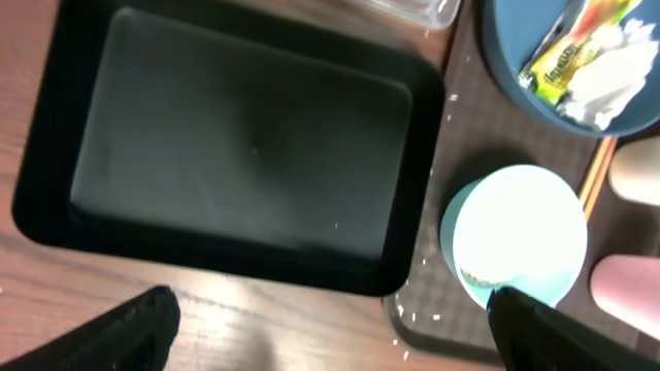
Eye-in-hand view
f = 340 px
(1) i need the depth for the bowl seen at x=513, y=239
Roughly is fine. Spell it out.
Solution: twelve inches
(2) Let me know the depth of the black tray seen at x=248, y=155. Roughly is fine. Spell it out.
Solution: eleven inches
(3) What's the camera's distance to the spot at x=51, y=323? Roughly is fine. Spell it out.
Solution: ten inches
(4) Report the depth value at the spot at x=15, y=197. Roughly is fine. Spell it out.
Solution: nine inches
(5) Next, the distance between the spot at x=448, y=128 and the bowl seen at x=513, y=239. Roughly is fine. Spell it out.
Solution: five inches
